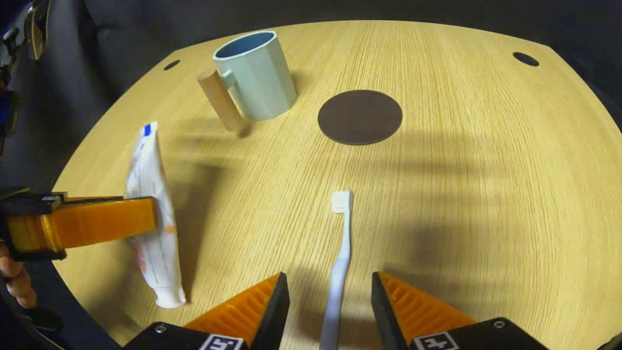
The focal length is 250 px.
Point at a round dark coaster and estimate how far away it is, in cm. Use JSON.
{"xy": [360, 116], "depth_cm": 24.7}
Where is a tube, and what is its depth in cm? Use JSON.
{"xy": [159, 255], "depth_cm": 14.6}
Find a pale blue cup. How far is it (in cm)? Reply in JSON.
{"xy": [256, 75], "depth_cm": 22.6}
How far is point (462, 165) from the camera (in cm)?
19.3
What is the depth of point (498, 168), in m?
0.183
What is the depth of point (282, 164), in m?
0.229
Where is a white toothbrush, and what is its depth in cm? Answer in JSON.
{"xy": [337, 272], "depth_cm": 15.8}
